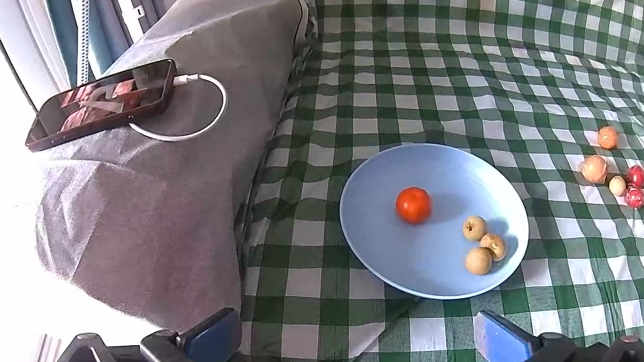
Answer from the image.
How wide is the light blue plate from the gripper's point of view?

Looks like 19.8 centimetres.

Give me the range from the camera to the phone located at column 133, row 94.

Its depth is about 24.9 centimetres.

